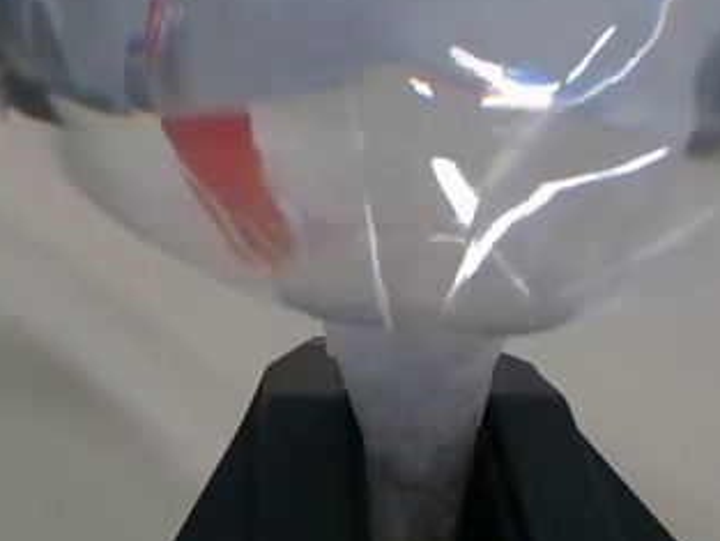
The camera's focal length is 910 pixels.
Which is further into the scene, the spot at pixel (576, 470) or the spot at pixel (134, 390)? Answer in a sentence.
The spot at pixel (134, 390) is more distant.
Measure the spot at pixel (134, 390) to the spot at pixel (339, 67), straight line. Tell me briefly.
Somewhere around 154 mm.
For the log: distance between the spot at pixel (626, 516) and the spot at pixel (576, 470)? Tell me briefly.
Estimated: 5 mm.
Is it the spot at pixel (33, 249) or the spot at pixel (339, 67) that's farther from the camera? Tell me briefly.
The spot at pixel (33, 249), I'd say.
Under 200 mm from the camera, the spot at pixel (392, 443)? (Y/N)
Y
